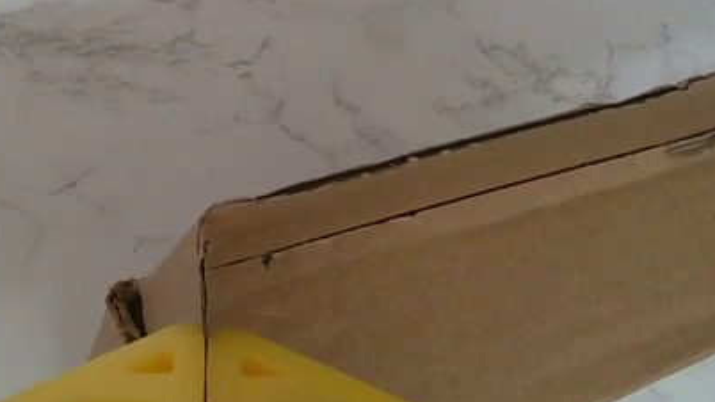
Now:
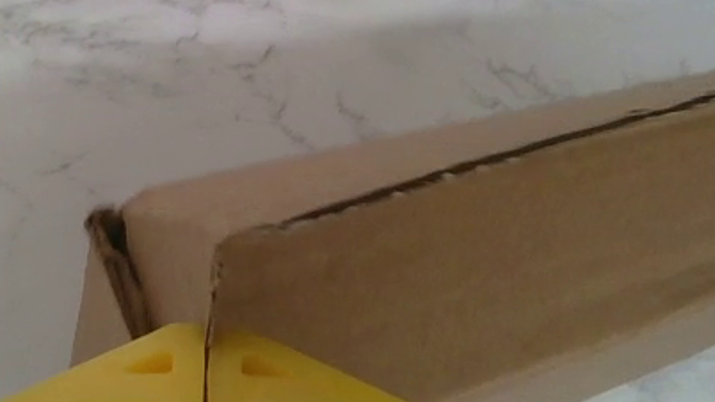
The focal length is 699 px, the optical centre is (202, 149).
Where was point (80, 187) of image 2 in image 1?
[90, 205]
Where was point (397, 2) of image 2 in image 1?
out of view
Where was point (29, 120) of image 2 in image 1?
[32, 138]
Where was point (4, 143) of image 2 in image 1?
[9, 164]
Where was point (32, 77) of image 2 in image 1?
[31, 92]
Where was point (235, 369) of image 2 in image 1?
on the gripper
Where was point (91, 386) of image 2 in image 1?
on the gripper
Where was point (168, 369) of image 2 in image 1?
on the gripper
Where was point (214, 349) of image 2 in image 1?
on the gripper
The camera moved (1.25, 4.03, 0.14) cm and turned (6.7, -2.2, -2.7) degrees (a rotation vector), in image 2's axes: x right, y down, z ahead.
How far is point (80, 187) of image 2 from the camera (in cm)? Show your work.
In image 1: (90, 205)
Lens distortion: small
With the camera's turn undone = (90, 205) rotated by (-6.7, 2.2, 2.7) degrees = (111, 283)
Parallax in y = 283 − 187 = 96 px
Pixels from centre = 283 − 149 = 134 px
Depth = (focal length × move down − pixels from centre × move ahead) / parallax = (699 × 4.03 − 134 × 0.14) / 96 = (2816.97 − 18.76) / 96 = 2798.21 / 96 = 29.1 cm
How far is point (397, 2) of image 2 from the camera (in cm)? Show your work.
In image 1: out of view, so can't triangulate
Depth ≈ 39.4 cm
